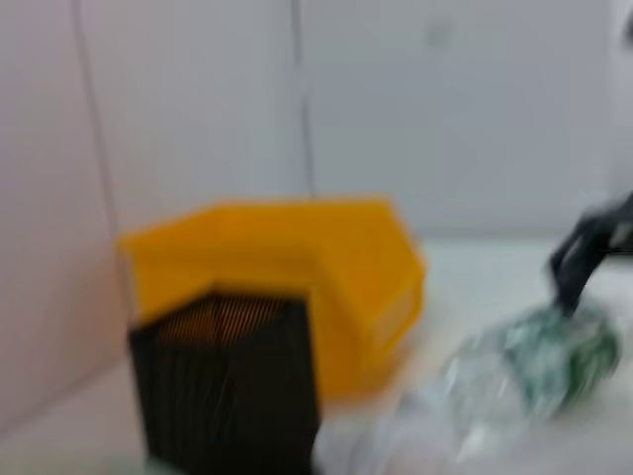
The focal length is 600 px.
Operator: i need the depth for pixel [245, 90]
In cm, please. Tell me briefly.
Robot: It's roughly 73.2 cm from the lens.
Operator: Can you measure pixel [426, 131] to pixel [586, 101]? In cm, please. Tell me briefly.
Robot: That's roughly 19.3 cm.
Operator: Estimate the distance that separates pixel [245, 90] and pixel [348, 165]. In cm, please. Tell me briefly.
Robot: About 21.0 cm.
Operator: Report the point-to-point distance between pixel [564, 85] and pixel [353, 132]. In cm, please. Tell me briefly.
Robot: roughly 27.5 cm
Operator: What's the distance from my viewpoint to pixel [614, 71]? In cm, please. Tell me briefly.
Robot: Roughly 70.3 cm.
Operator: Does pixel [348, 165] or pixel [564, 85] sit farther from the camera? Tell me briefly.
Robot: I think pixel [348, 165].
